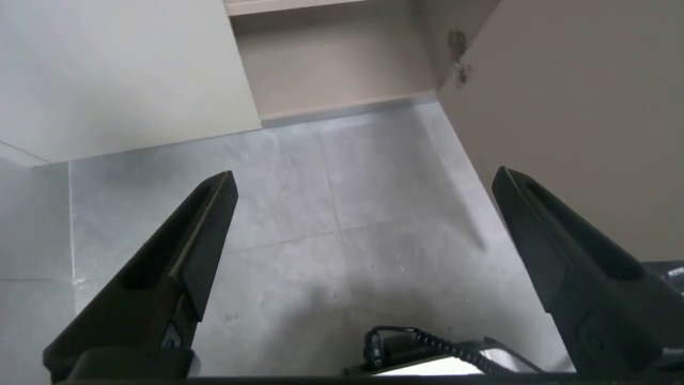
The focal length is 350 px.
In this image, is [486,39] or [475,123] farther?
[475,123]

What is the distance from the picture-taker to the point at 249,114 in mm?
646

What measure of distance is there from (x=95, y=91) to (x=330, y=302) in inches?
22.42

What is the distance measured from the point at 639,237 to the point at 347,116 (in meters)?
0.60

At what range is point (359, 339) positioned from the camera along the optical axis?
0.74 meters

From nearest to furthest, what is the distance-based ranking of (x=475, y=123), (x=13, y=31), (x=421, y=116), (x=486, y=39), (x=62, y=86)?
(x=13, y=31) → (x=62, y=86) → (x=486, y=39) → (x=475, y=123) → (x=421, y=116)

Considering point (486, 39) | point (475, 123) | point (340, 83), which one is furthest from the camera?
point (340, 83)

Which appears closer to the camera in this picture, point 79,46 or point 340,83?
point 79,46

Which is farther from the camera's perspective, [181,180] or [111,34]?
[181,180]

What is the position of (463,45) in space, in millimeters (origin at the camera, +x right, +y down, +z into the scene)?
(223, -275, 620)

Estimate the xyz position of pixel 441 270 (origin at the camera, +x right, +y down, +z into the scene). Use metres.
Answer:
(0.235, 0.169, 0.795)

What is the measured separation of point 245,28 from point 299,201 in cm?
39.8

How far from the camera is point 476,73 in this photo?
0.60 meters

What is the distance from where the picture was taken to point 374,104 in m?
0.75

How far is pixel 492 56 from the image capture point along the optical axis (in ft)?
1.83

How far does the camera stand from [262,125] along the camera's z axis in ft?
2.31

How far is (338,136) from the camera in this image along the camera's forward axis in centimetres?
83.7

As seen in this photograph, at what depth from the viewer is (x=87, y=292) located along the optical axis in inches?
27.67

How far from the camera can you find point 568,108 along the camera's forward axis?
0.46 metres

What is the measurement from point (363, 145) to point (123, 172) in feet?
1.81

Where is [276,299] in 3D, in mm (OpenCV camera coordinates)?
(-139, 223, 745)

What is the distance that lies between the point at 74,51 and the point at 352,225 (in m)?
0.57

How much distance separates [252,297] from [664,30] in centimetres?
75.5
